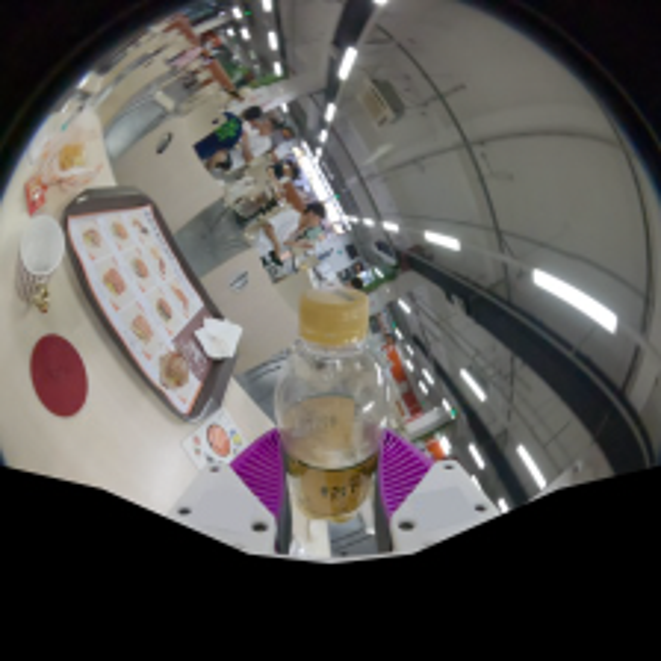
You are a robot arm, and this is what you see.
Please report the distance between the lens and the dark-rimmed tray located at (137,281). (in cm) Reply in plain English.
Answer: The depth of the dark-rimmed tray located at (137,281) is 29.8 cm.
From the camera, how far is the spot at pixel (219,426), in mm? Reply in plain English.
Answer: The z-distance from the camera to the spot at pixel (219,426) is 383 mm.
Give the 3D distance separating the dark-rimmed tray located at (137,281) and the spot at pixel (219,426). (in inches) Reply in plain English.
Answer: As the crow flies, the dark-rimmed tray located at (137,281) to the spot at pixel (219,426) is 10.6 in.
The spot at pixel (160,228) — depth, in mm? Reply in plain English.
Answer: The estimated depth of the spot at pixel (160,228) from the camera is 395 mm.
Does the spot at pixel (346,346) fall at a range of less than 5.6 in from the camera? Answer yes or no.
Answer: yes
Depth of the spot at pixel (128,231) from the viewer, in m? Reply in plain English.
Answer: The camera is separated from the spot at pixel (128,231) by 0.295 m.
